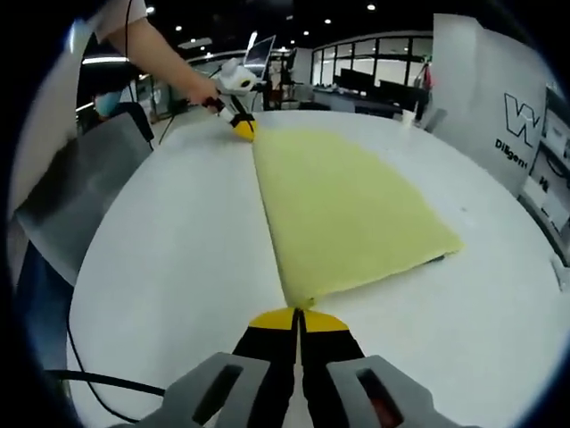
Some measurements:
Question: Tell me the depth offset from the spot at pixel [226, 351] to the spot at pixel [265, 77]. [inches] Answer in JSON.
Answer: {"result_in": 22.5}

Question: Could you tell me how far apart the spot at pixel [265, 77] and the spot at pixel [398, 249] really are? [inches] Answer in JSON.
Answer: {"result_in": 33.1}

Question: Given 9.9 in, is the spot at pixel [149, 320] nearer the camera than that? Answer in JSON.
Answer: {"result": true}

